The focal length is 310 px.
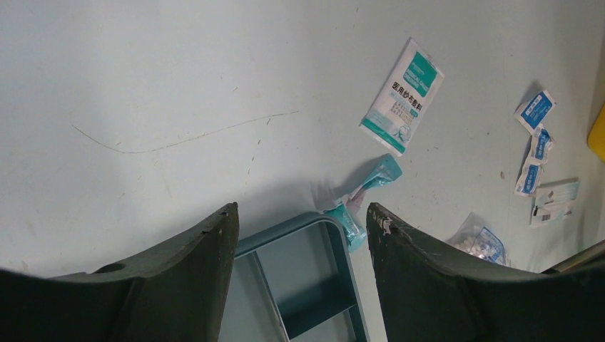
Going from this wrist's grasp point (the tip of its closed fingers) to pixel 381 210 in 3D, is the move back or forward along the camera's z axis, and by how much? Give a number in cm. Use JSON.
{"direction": "back", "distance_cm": 2.1}

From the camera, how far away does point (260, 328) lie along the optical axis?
0.29m

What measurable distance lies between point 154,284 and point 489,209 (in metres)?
0.43

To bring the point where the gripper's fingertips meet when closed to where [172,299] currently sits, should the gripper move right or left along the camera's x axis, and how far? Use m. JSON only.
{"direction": "left", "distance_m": 0.031}

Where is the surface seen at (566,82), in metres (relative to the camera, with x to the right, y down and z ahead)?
(0.348, -0.118, 0.404)

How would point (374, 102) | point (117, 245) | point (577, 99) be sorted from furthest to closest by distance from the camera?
point (577, 99)
point (374, 102)
point (117, 245)

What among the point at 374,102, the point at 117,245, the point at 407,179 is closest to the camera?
the point at 117,245

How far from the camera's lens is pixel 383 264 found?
116 millimetres

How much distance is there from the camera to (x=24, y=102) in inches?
7.82

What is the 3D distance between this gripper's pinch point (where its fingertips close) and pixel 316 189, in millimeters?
144

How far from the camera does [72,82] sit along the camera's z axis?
206 mm

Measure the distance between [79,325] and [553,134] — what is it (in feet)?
1.74

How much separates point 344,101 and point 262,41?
0.09 metres

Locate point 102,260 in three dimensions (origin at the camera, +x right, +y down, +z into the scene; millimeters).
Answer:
(-156, 69, 234)

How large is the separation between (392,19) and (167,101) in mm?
216

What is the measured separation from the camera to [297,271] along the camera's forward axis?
0.30m

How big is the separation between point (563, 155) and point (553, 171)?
0.03 meters

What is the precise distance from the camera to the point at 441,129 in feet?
1.11

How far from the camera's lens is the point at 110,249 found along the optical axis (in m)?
0.23

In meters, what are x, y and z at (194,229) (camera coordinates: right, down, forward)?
(-0.039, 0.021, 0.109)

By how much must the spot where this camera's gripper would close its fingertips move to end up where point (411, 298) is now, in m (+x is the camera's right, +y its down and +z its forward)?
(0.032, 0.018, -0.062)

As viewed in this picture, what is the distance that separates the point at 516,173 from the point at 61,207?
1.605 ft

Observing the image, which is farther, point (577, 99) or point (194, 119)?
point (577, 99)

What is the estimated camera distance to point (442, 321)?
0.222 ft

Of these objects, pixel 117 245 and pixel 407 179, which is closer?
pixel 117 245

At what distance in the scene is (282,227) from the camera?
267 millimetres
